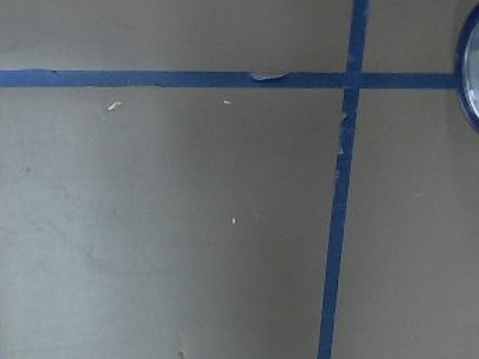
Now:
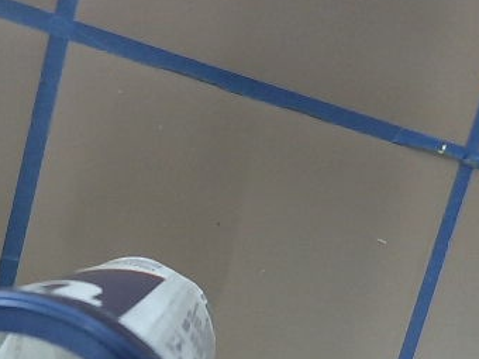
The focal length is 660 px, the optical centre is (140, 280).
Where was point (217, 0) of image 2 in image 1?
out of view
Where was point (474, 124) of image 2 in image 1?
out of view
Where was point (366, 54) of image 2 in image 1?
out of view
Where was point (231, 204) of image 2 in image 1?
out of view
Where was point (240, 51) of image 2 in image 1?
out of view
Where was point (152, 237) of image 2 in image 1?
out of view
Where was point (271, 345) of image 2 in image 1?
out of view
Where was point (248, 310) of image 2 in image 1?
out of view
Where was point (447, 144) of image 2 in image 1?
out of view
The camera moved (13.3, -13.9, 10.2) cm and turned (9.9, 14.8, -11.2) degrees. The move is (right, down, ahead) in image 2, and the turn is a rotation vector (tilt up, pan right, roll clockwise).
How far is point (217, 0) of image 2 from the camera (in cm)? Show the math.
Same point in image 1: out of view, so can't triangulate
Estimated depth ~ 33.4 cm
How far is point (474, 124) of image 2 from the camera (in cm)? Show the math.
Same point in image 1: out of view, so can't triangulate
Estimated depth ~ 37.6 cm
